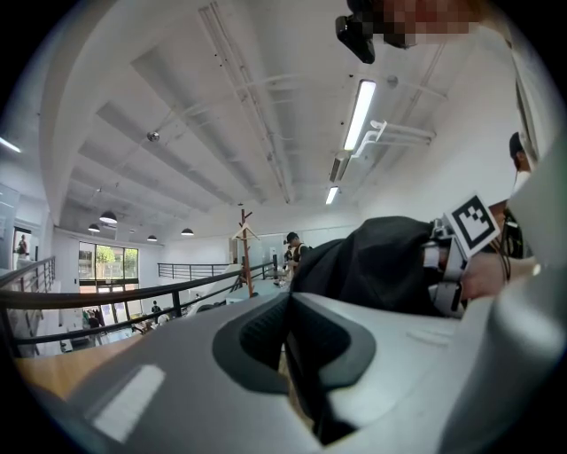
The spot at pixel (283, 146) is more remote from the camera than the spot at pixel (248, 130) by 0.40m.
Of the spot at pixel (249, 105) and the spot at pixel (266, 202), the more distant from the viewpoint is the spot at pixel (266, 202).
As far as I can tell, the spot at pixel (187, 211) is 5.48m from the camera.
In this photo, of the spot at pixel (221, 245) and the spot at pixel (213, 141), the one closer to the camera is the spot at pixel (213, 141).
The spot at pixel (266, 202) lies at a distance from the spot at pixel (248, 130) of about 3.60m.
